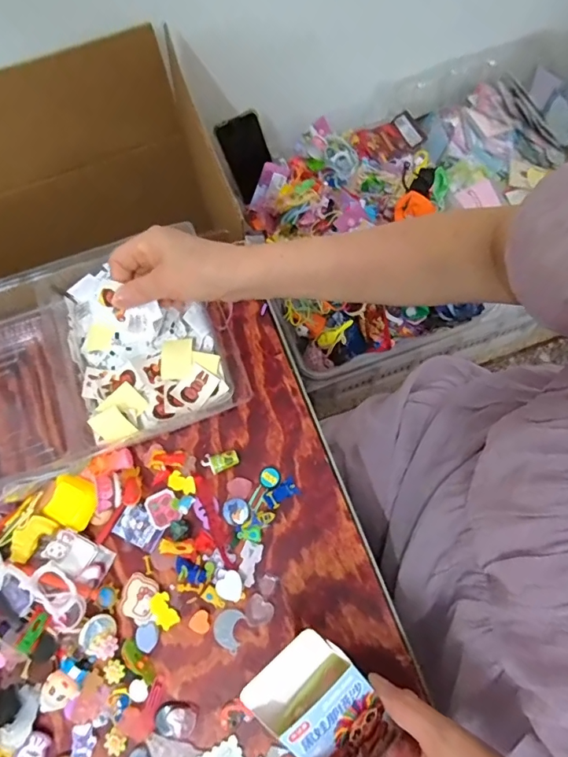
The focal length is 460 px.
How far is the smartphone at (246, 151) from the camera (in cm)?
78.8
